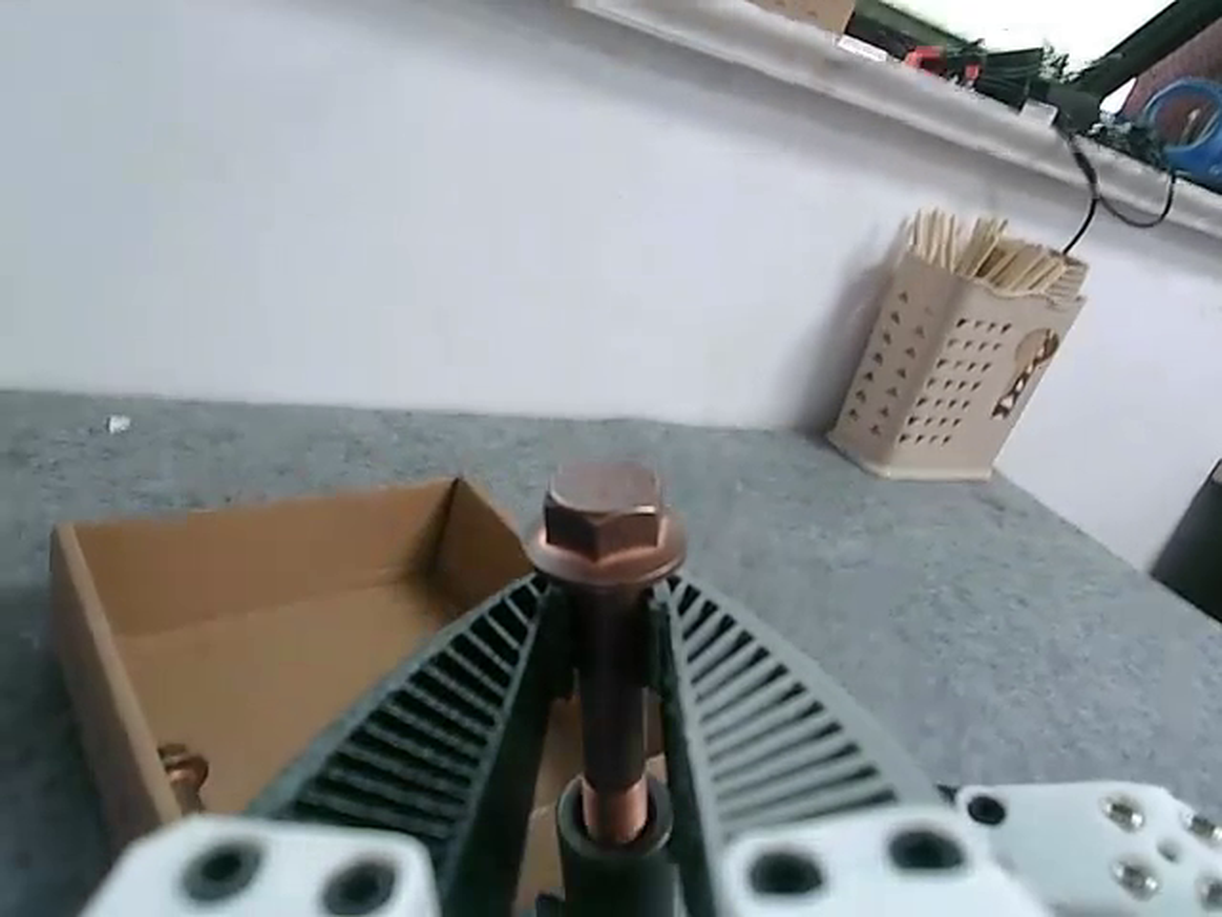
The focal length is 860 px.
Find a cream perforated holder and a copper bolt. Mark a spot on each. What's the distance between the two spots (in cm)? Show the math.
Cream perforated holder: pixel (978, 310), depth ~ 60.4 cm
Copper bolt: pixel (608, 539), depth ~ 11.2 cm
Gap across the image ~ 28.1 cm
Depth gap = 60.4 - 11.2 = 49.2 cm
Straight-line distance = sqrt(gap across the image**2 + depth gap**2) = sqrt(28.1**2 + 49.2**2) = 56.7 cm
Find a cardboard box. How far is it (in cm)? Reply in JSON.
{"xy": [222, 631], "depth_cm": 31.2}
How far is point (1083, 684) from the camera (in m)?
0.476
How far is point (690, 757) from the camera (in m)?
0.089
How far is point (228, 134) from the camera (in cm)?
39.4
